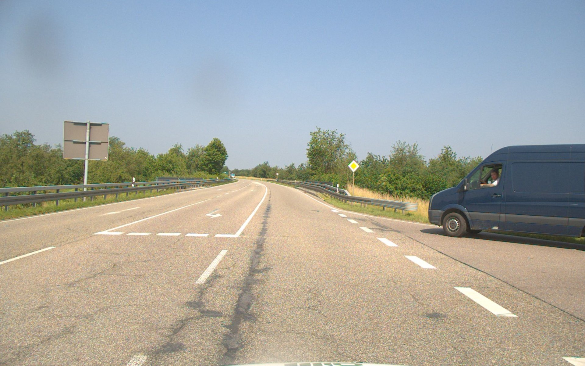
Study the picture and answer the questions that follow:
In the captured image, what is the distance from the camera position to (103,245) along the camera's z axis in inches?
389

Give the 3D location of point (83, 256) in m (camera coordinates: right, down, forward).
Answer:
(-3.71, 1.26, 8.55)

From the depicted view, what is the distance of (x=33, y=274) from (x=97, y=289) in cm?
144

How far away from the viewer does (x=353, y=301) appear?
592 centimetres

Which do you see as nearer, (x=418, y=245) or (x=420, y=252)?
(x=420, y=252)

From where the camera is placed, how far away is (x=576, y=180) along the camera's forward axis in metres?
12.6

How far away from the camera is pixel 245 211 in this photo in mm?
19315

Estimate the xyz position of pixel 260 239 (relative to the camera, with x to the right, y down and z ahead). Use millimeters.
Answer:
(-850, 1302, 11341)

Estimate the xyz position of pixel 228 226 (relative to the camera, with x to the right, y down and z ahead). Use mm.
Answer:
(-1891, 1234, 13608)

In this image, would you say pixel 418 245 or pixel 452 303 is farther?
pixel 418 245

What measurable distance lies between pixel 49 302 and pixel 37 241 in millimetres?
5293

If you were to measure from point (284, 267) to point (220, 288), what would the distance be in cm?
173

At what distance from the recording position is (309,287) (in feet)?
21.7

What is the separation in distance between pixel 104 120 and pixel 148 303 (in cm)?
2447

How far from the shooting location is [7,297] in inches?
228

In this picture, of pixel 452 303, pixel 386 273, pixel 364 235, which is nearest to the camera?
pixel 452 303

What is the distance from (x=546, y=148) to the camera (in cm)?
1309

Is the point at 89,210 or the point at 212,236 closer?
the point at 212,236

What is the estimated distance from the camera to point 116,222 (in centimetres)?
1422

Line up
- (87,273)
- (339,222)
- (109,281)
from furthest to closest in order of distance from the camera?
(339,222)
(87,273)
(109,281)

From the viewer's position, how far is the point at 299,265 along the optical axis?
8.22 m

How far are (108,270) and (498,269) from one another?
20.8ft

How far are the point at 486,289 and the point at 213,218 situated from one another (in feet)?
35.2
